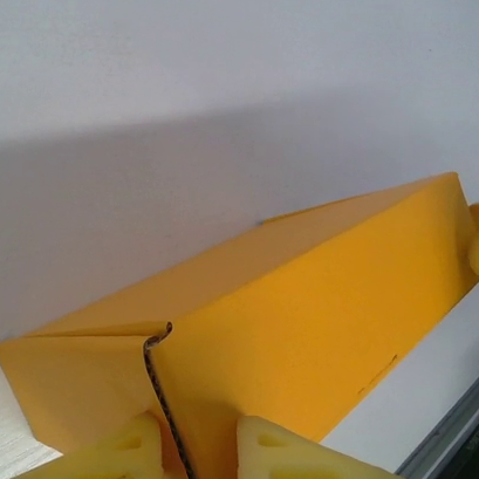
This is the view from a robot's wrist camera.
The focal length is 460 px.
**right shift needed to reach the paper box at (278, 327)? Format: JSON**
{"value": true}

**tcp to the paper box at (278, 327) along the approach axis, how far
I need it in cm. No need to be exact. Format: JSON**
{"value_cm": 2}

